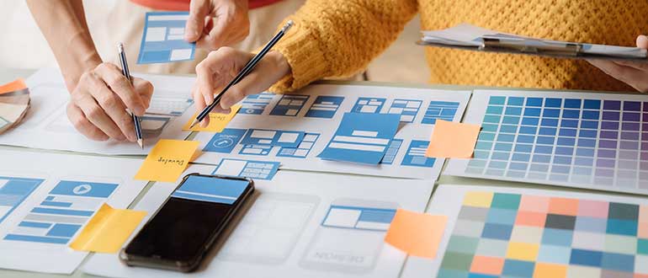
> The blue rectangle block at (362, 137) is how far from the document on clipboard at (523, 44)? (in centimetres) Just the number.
20.4
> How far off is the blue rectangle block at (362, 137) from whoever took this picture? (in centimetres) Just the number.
128.0
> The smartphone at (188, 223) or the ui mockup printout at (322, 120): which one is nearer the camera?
smartphone
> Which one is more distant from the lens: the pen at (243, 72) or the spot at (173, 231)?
pen at (243, 72)
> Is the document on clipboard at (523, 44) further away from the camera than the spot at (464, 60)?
no
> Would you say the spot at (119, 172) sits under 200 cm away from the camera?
yes
